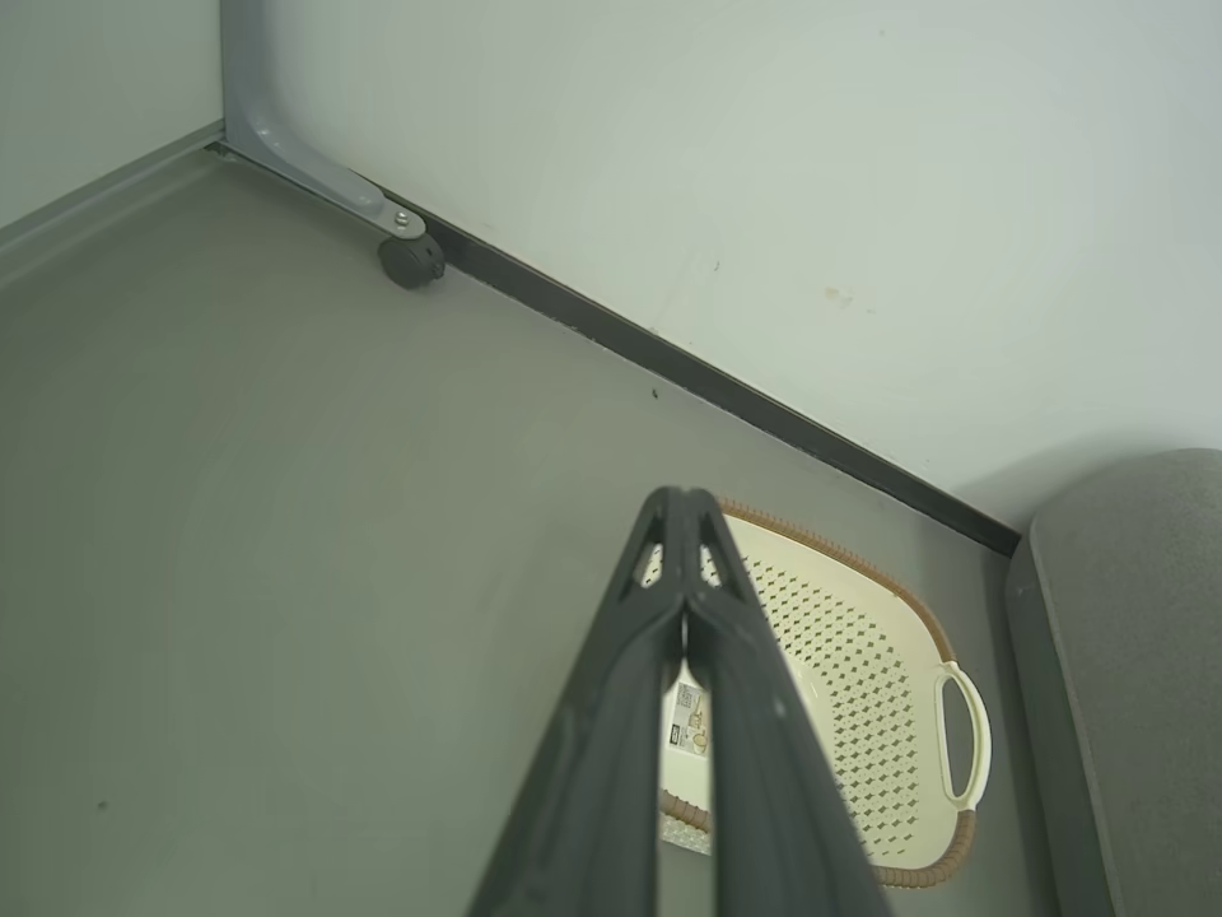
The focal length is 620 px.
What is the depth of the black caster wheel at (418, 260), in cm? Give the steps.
Actual size ≈ 6.7 cm
Edges: (382, 265), (444, 258)
Size in pixels = sqrt((444 - 382)^2 + (265 - 258)^2) = 62 px
Distance from the camera = focal length * actual size / size in pixels = 620 * 6.7 / 62 = 67.0 cm
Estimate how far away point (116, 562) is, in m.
0.422
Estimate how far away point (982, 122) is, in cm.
52.9
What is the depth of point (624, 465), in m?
0.685
